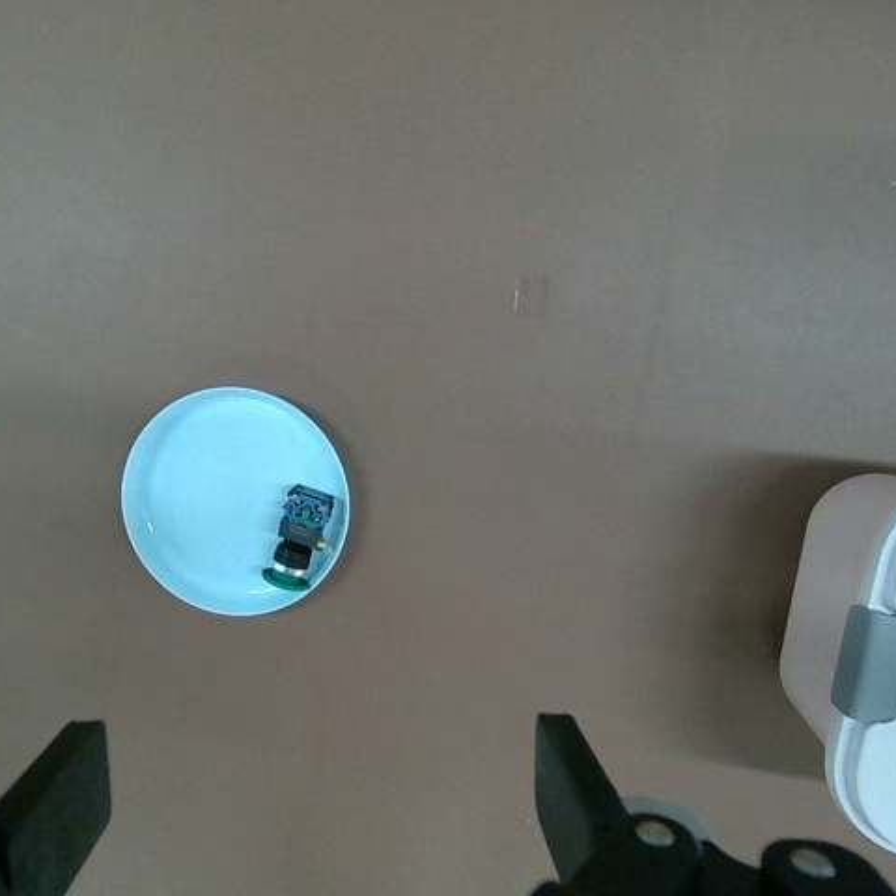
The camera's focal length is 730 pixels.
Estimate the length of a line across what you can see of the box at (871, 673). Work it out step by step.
Physical size ≈ 22.9 cm
Edges: (871, 476), (871, 837)
Size in the image = 837 − 476 = 361 px
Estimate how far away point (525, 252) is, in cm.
53.9
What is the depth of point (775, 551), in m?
0.554
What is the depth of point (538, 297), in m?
0.543
